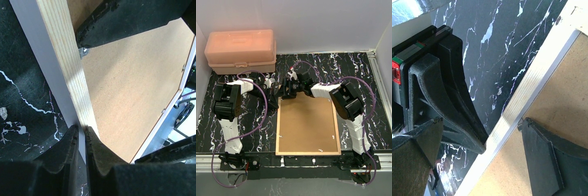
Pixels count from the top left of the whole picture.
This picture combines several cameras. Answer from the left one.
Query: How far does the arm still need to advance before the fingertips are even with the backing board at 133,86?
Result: 7.4 cm
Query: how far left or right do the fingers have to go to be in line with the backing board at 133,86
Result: right: 6.0 cm
